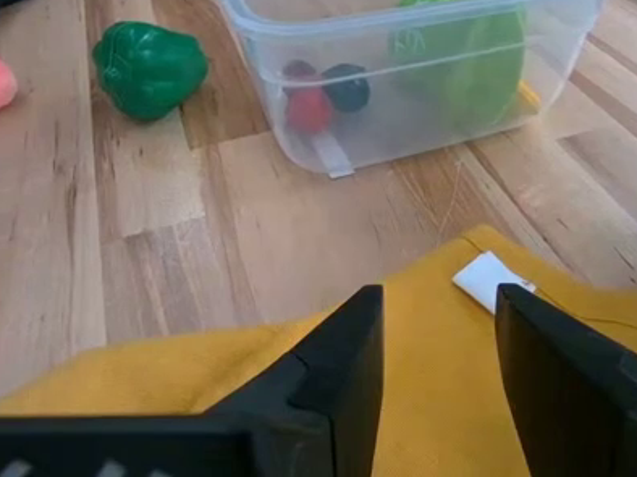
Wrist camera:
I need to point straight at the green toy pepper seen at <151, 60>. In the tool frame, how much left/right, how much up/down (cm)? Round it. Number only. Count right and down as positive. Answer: (-13, -4)
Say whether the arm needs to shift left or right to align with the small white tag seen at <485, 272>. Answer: right
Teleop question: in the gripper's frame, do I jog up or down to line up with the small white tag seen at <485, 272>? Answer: down
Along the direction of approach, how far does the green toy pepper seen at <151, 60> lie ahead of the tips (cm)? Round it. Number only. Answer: 17
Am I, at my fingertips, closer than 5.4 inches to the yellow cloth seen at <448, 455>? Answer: Yes
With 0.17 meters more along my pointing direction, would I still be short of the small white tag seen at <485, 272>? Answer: No
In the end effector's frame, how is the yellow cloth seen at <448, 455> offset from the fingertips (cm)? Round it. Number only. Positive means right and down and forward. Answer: (1, 7, 3)
